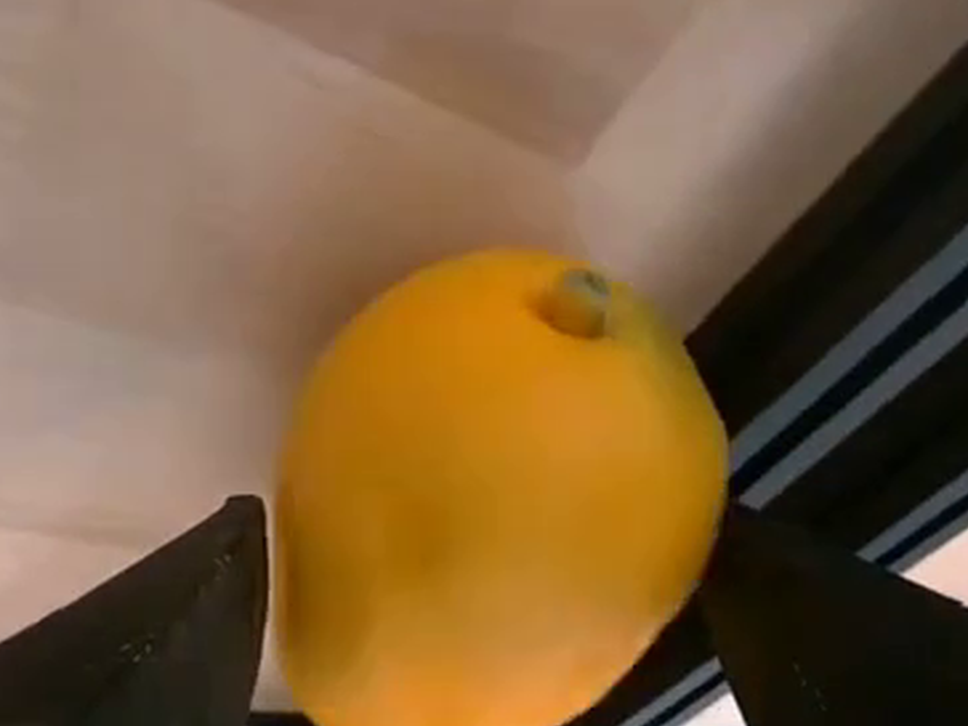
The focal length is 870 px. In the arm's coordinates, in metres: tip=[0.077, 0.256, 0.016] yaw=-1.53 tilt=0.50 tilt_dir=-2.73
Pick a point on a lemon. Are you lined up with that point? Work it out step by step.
Lemon: at (498, 511)
Going straight down, the gripper lands at: (494, 534)
Error right in the picture ≈ -0.003 m
Error up in the picture ≈ 0.017 m
Picture right, in the arm's axes = (cos(yaw), sin(yaw)) = (cos(-1.53), sin(-1.53)) = (0.041, -0.999)
Picture up, in the arm's axes = (-sin(yaw), cos(yaw)) = (0.999, 0.041)
Move = error right · picture right + error up · picture up = -0.003 · (0.041, -0.999) + 0.017 · (0.999, 0.041) = (0.017, 0.004) m
New position = tip + move = (0.077, 0.256) + (0.017, 0.004) = (0.094, 0.260) m
Length of the move = √(0.017² + 0.004²) = 0.017 m
Lined up (within 0.02 m)? 0.017 < 0.02, so yes
